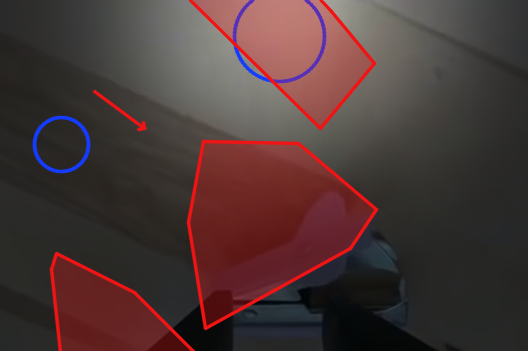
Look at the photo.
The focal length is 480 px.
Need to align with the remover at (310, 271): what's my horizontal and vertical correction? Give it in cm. 1.0 centimetres right / 0.1 centimetres up
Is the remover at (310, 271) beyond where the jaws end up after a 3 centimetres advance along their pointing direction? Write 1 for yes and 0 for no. 0
